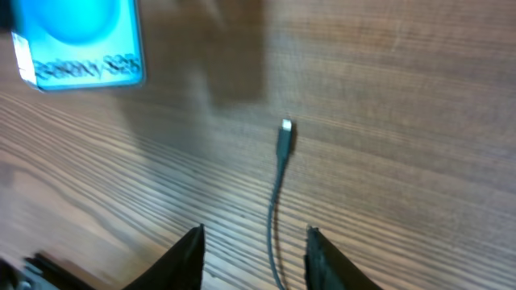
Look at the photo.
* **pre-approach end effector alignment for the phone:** 10 cm to the left; 7 cm up
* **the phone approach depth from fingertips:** 9 cm
